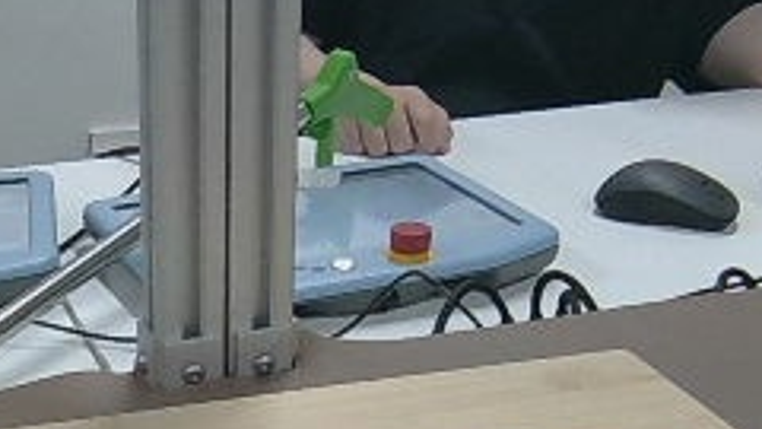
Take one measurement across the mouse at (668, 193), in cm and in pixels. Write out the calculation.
Physical size ≈ 10.1 cm
Edge pixels: (602, 185), (738, 202)
Size in pixels = sqrt((738 - 602)^2 + (202 - 185)^2) = 137 px
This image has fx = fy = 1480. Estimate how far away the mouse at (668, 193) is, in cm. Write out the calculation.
Depth = focal length * physical size / size in pixels = 1480 * 10.1 / 137 = 109.1 cm
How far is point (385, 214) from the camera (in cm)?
108.1
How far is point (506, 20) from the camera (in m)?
1.516
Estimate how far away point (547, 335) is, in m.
0.695
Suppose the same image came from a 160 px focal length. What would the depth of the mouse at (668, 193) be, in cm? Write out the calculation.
Depth = focal length * physical size / size in pixels = 160 * 10.1 / 137 = 11.8 cm
